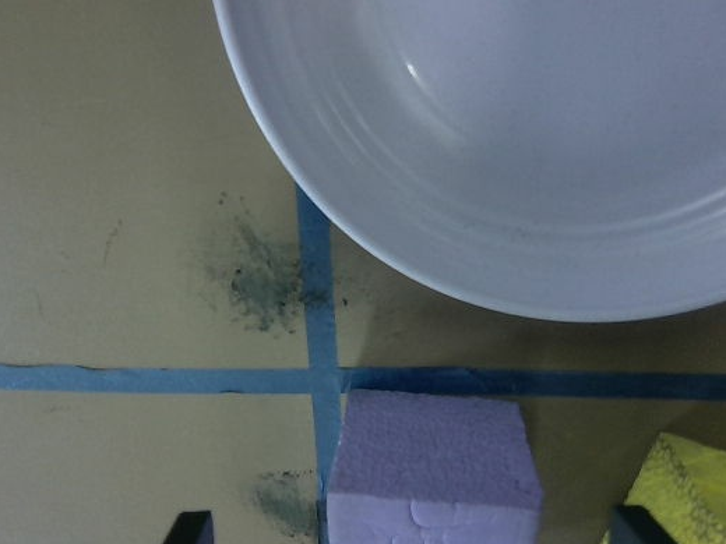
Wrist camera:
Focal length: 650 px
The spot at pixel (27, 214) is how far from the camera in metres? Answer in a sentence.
That's 0.217 meters.

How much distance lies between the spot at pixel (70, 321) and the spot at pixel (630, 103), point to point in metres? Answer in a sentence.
I'd say 0.196 meters.

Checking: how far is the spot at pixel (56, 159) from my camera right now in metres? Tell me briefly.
0.210 meters, roughly.

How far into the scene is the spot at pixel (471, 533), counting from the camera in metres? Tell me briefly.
Depth: 0.170 meters.

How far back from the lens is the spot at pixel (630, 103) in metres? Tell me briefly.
0.183 meters or so.

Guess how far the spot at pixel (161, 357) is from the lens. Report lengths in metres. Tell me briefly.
Estimated at 0.230 meters.

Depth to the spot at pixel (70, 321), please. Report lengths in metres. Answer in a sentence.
The camera is 0.228 meters from the spot at pixel (70, 321).

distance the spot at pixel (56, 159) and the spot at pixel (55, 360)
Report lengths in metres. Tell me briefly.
Around 0.074 meters, point to point.

